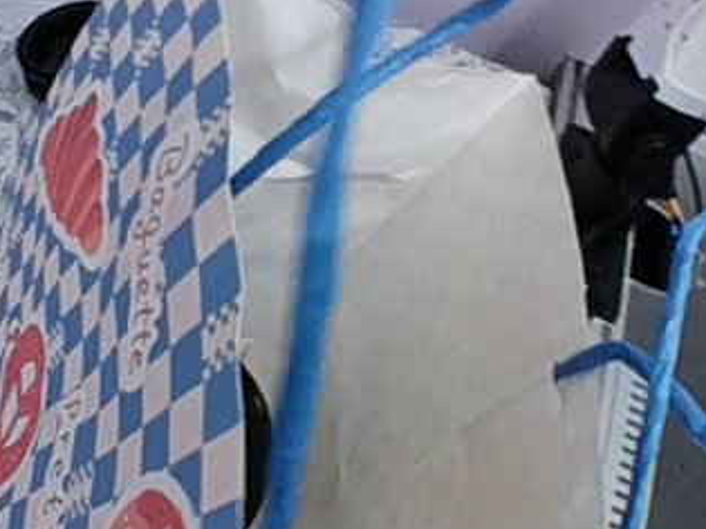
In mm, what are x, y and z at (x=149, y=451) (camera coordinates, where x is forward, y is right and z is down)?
(115, -32, 30)

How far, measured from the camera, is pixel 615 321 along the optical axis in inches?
20.97

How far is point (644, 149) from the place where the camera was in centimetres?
48.1

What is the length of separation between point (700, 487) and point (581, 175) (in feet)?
0.79

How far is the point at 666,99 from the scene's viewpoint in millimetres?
461

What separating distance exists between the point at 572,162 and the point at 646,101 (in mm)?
113

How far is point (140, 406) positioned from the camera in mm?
121

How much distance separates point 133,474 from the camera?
0.12 meters

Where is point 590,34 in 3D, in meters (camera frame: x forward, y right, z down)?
(0.710, 0.238, -0.224)

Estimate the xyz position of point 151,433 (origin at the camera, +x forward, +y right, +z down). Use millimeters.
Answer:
(116, -32, 27)

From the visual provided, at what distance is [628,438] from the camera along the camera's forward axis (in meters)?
0.48

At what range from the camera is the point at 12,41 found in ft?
1.86

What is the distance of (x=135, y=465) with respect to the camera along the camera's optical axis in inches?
4.60

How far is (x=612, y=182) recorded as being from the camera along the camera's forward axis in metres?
0.52
